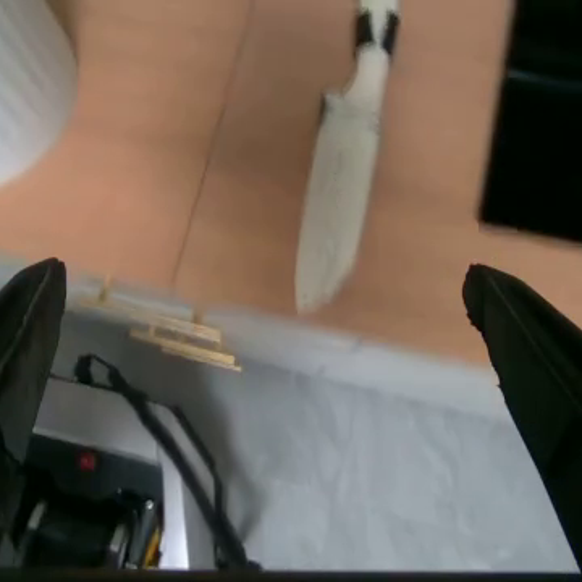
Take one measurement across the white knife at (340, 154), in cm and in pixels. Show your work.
True span ≈ 4.2 cm
Edge pixels: (316, 150), (376, 161)
Span in the image = √((376 − 316)² + (161 − 150)²) = 61 px
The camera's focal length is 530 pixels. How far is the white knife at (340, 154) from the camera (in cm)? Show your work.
Distance = focal length × true span ÷ span in the image = 530 × 4.2 ÷ 61 = 36.5 cm
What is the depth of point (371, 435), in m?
1.02
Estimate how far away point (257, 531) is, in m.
1.04
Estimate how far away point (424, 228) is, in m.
0.35
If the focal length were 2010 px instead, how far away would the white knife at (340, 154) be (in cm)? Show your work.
Distance = focal length × true span ÷ span in the image = 2010 × 4.2 ÷ 61 = 138.4 cm
